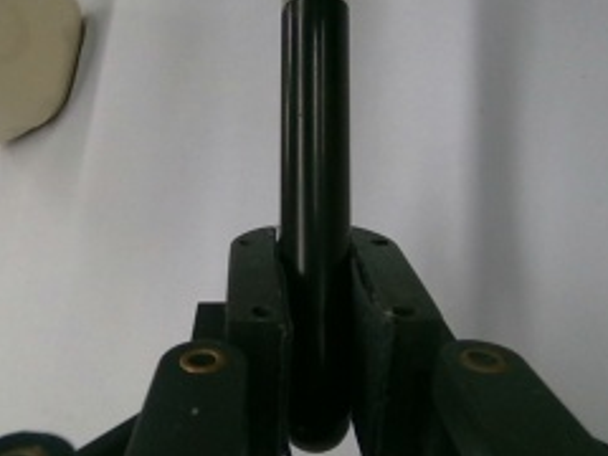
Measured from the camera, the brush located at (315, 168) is three inches away.
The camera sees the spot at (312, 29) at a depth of three inches.
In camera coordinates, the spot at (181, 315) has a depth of seven inches.
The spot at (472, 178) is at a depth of six inches.
